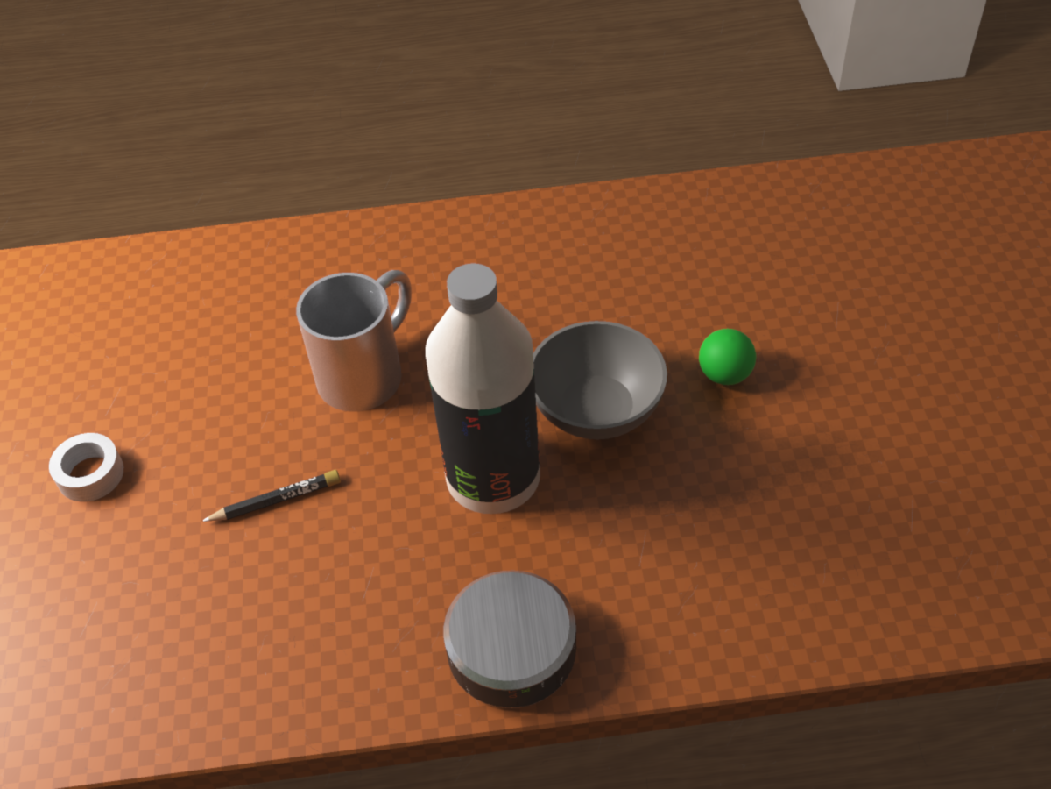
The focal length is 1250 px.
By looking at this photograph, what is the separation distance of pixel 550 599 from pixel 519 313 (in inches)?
11.21

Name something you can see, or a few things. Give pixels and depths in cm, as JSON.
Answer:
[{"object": "ball", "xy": [727, 357], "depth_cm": 92.3}]

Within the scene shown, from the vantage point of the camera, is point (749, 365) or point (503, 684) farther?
point (749, 365)

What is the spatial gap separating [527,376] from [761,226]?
35.3cm

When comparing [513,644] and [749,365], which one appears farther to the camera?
[749,365]

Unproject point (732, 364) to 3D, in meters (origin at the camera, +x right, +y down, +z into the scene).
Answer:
(0.153, -0.022, 0.923)

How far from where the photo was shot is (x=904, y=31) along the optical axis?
211.9 centimetres

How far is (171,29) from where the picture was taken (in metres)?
2.412

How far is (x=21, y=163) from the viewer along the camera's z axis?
218.2 cm

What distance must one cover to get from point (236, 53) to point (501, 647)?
1.840m

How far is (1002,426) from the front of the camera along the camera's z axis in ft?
3.014

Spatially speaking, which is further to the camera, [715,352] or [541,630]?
[715,352]

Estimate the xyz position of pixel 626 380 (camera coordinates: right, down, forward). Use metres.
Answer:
(0.077, -0.010, 0.952)

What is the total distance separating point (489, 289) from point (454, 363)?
57 millimetres

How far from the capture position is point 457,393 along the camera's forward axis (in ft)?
2.581

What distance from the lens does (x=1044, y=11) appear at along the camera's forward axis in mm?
2327

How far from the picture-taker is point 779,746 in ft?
4.805

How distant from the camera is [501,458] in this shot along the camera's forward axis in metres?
0.840
